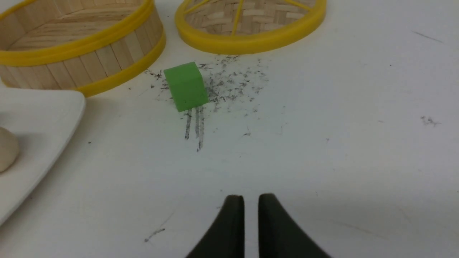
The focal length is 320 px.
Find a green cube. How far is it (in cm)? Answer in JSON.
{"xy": [184, 77], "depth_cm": 33.7}
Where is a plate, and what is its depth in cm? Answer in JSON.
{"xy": [40, 113], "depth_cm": 36.7}
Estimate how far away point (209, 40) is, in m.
0.424
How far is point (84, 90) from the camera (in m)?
0.389
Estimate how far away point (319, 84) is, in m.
0.357
